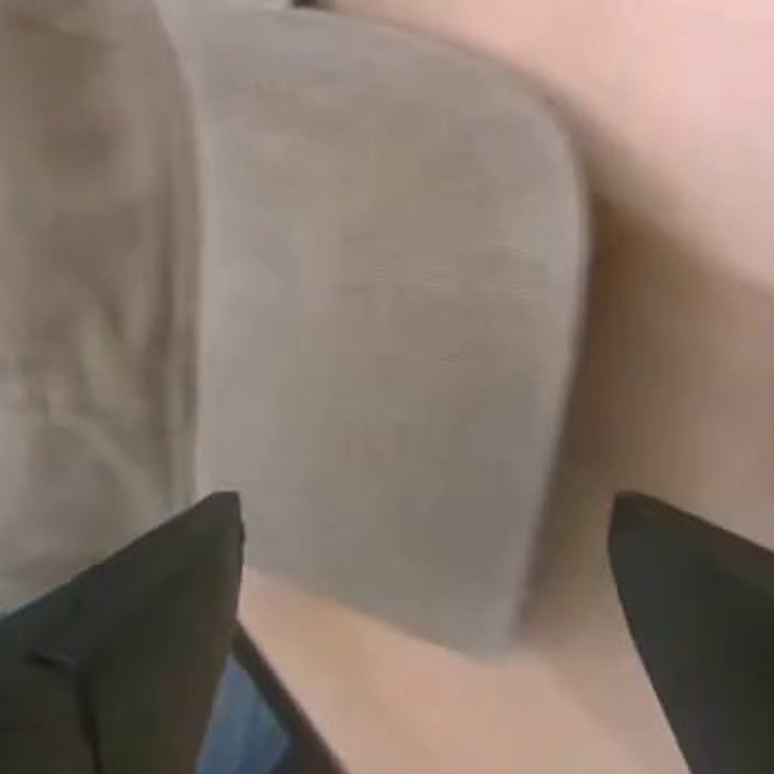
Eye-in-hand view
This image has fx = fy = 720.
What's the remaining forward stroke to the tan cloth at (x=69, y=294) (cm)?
The tan cloth at (x=69, y=294) is 4.6 cm ahead.
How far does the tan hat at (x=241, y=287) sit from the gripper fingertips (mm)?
62 mm, roughly.
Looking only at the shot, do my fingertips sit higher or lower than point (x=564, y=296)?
In the shot, the fingertips appear lower than point (x=564, y=296).
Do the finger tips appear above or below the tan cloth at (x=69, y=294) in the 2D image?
In the 2D image, the finger tips are below the tan cloth at (x=69, y=294).
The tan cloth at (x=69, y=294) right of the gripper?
No
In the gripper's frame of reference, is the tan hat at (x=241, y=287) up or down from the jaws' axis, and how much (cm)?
Go 2.7 cm up.
